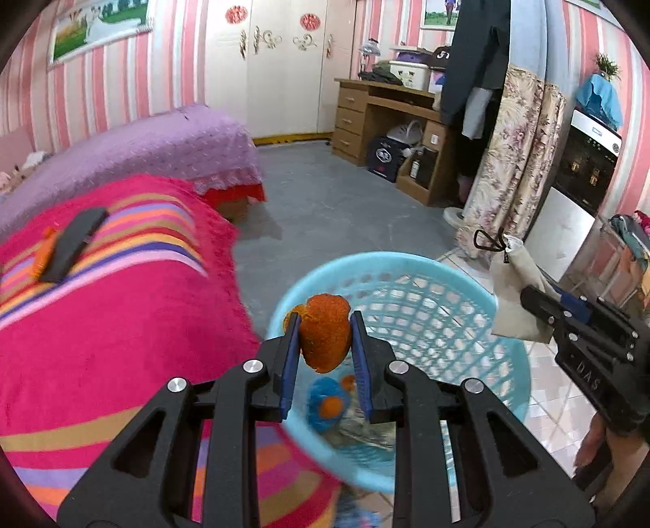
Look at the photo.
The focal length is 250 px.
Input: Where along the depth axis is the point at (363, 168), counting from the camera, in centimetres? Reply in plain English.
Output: The range from the camera to the point at (363, 168) is 195.9 centimetres.
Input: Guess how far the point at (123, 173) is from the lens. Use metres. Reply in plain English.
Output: The depth of the point at (123, 173) is 0.693 metres.
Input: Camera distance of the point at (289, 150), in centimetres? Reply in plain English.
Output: Seen from the camera, the point at (289, 150) lies at a depth of 221.2 centimetres.
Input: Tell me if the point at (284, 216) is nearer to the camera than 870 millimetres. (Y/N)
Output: N
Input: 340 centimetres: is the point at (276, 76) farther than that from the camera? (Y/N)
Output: N
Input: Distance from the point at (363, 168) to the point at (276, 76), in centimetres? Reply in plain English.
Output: The straight-line distance between the point at (276, 76) and the point at (363, 168) is 127.0 centimetres.
